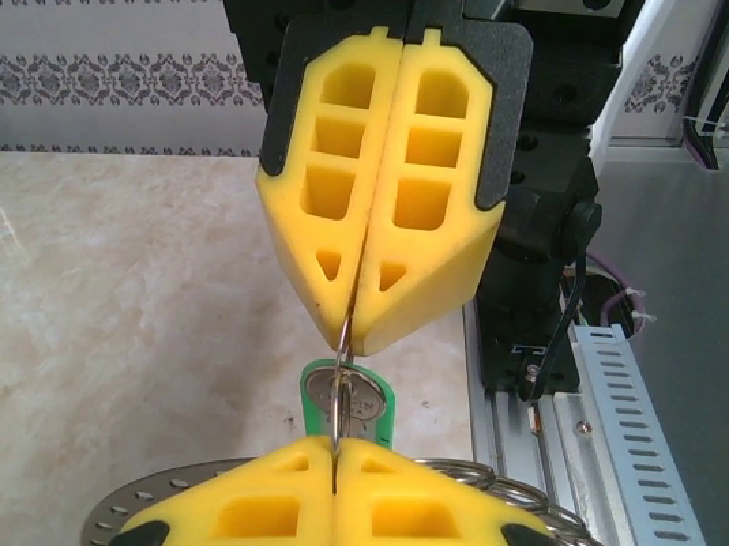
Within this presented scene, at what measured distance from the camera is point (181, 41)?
666 mm

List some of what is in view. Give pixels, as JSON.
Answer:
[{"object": "green key", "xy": [367, 405]}]

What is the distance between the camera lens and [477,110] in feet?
0.354

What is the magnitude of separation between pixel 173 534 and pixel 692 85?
0.755 meters

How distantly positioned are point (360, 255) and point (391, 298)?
0.011 metres

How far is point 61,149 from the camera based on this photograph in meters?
0.783

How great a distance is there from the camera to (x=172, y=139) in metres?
0.755

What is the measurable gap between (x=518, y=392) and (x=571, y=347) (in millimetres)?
71

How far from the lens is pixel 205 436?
37.6 cm

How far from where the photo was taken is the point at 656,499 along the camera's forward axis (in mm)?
345

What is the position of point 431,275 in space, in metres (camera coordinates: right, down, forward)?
(0.012, 0.000, 0.102)

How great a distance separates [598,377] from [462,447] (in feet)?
0.409

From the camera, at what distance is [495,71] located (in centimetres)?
11.0

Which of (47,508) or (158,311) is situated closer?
(47,508)

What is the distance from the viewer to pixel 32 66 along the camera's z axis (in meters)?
0.703

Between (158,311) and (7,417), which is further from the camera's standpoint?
(158,311)

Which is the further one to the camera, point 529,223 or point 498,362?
point 498,362

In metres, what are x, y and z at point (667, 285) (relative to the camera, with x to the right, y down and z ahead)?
(0.270, 0.011, 0.493)
